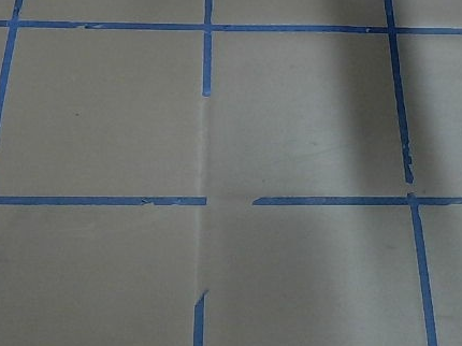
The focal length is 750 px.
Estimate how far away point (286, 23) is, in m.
0.982
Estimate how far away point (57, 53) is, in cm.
94.0
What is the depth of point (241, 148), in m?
0.884
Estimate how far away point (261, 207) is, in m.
0.852
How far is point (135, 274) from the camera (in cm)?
80.6
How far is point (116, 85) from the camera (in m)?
0.920
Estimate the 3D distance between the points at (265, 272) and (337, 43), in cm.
31.5
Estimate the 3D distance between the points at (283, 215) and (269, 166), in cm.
6.3
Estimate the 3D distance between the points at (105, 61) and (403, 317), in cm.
46.6
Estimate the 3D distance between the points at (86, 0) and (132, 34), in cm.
8.4
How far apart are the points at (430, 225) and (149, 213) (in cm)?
31.9
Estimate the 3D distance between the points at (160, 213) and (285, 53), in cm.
25.8
